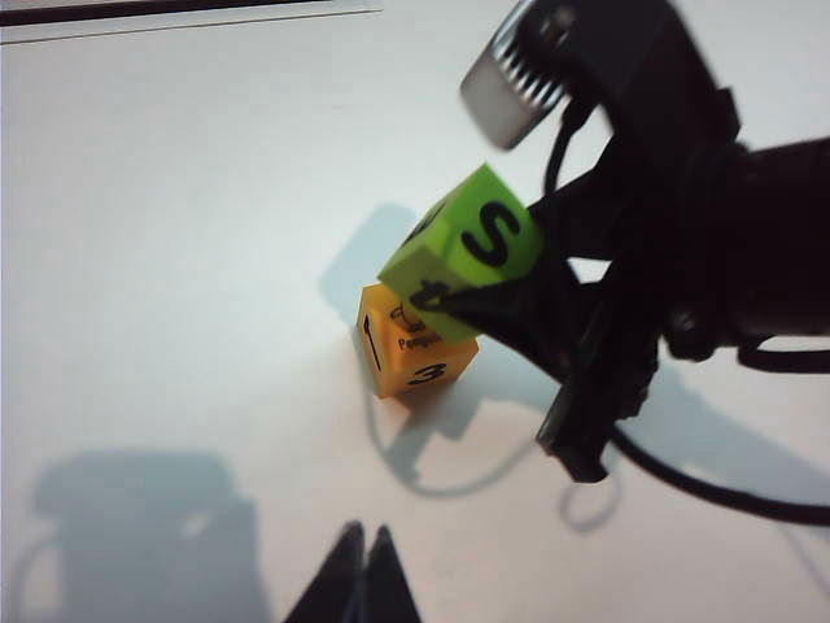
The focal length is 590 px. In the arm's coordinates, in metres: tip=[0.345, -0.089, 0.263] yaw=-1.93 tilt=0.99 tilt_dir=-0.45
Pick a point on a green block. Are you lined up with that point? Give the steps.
Green block: at (476, 239)
Where the gripper would land if lowered vertically: (338, 598)
Offset right in the picture ~ 0.044 m
Offset up in the picture ~ 0.134 m
Picture right, in the arm's axes = (cos(yaw), sin(yaw)) = (cos(-1.93), sin(-1.93)) = (-0.352, -0.936)
Picture up, in the arm's axes = (-sin(yaw), cos(yaw)) = (0.936, -0.352)
Move = offset right * picture right + offset up * picture up = 0.044 * (-0.352, -0.936) + 0.134 * (0.936, -0.352) = (0.110, -0.088) m
Target = tip + move = (0.345, -0.089) + (0.110, -0.088) = (0.455, -0.177) m
Length of the move = sqrt(0.110**2 + (-0.088)**2) = 0.141 m
Lined up (within 0.02 m)? 0.141 >= 0.02, so no
